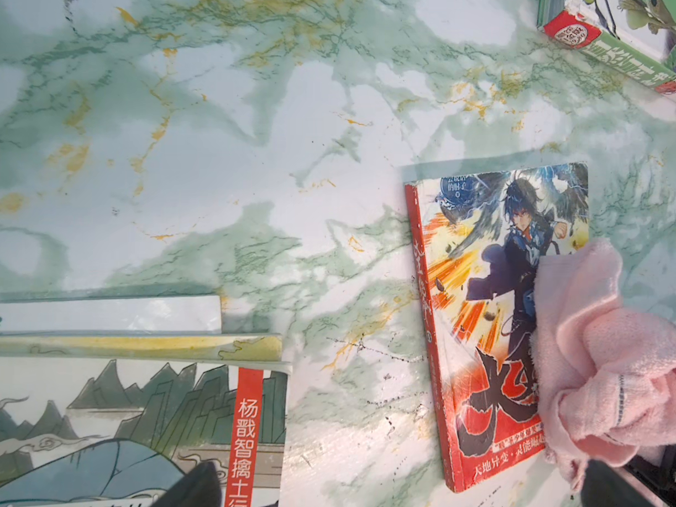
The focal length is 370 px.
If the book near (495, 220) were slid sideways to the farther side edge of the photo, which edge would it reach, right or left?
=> Left.
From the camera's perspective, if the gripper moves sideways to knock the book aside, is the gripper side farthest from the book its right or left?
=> Left.
